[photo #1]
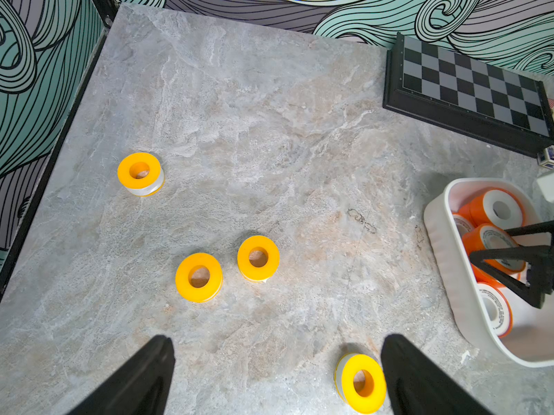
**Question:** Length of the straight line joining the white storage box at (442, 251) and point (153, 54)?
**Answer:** 63.5 cm

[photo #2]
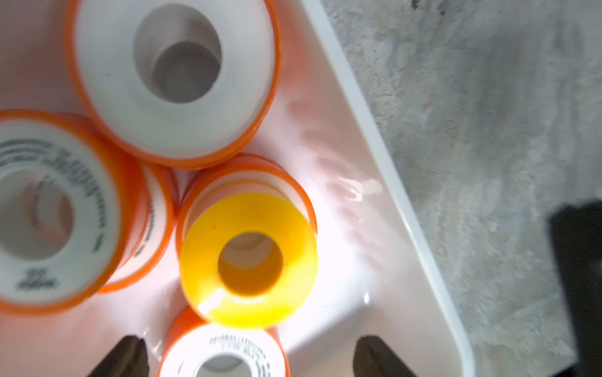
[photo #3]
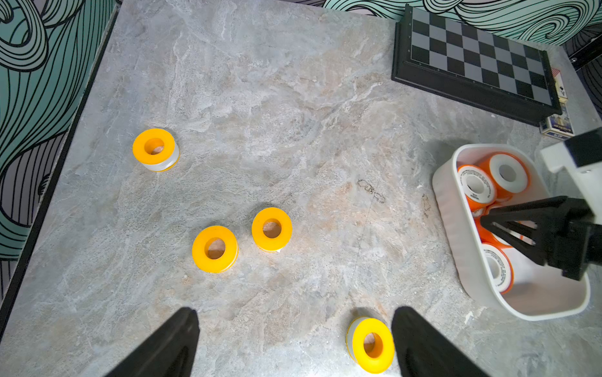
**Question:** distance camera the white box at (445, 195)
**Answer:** 37.2 cm

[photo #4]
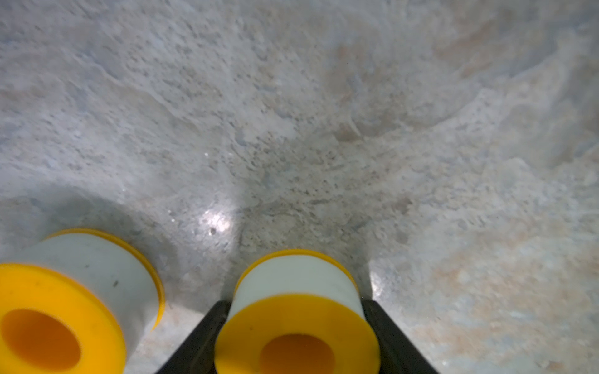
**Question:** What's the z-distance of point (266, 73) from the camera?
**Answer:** 7.0 cm

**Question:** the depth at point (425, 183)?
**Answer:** 8.1 cm

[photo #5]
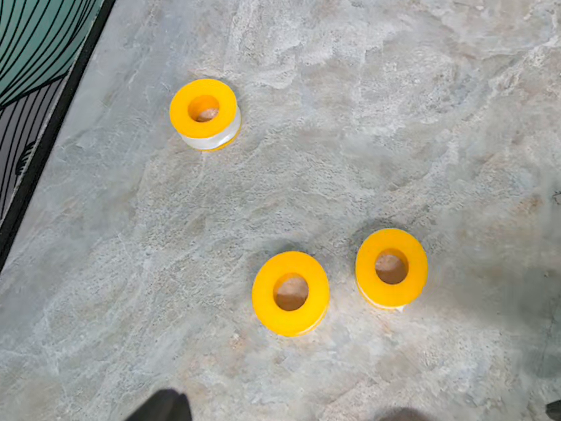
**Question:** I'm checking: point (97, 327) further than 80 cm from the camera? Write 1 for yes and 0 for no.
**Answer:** 0

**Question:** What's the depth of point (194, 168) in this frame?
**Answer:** 41.3 cm

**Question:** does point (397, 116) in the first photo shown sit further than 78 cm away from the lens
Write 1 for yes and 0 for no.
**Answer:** 0

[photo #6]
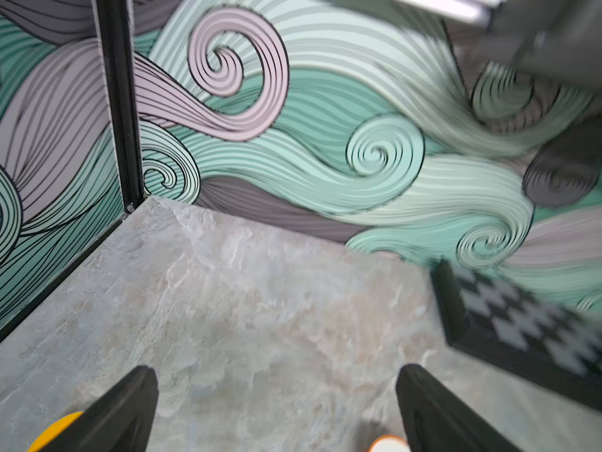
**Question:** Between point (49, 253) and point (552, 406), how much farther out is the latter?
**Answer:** 6.3 cm

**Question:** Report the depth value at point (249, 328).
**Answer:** 34.4 cm

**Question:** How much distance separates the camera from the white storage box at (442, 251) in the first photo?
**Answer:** 36.5 cm

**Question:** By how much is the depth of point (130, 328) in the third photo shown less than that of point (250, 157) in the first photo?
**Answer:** 14.0 cm

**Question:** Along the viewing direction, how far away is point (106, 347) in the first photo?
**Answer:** 28.9 cm

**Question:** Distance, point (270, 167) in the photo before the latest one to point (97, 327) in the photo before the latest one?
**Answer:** 18.2 cm

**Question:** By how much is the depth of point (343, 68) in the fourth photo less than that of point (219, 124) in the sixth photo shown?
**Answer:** 37.6 cm

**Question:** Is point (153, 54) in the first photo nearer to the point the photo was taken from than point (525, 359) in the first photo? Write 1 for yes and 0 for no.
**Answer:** 0

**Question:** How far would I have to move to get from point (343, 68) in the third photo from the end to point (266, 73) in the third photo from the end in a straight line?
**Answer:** 2.5 cm

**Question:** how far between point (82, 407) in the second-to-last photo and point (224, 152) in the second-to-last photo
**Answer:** 21.5 cm

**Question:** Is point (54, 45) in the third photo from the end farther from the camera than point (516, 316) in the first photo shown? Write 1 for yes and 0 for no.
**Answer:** 0

